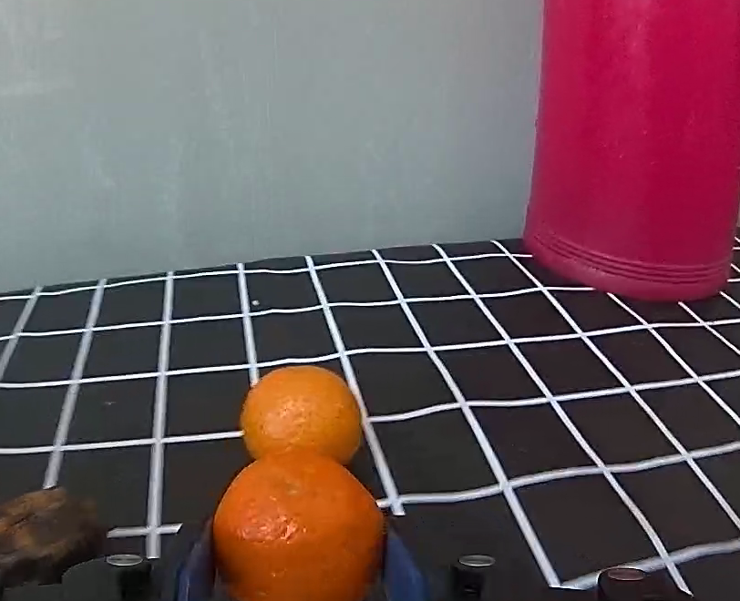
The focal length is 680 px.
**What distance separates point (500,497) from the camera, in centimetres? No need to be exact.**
About 22 centimetres.

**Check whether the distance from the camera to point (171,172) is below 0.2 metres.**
No.

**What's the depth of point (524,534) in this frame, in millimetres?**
About 204 millimetres.

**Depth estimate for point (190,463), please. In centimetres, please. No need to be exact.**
About 23 centimetres.

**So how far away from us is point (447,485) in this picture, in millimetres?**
About 224 millimetres.

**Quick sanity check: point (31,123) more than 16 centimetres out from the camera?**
Yes.

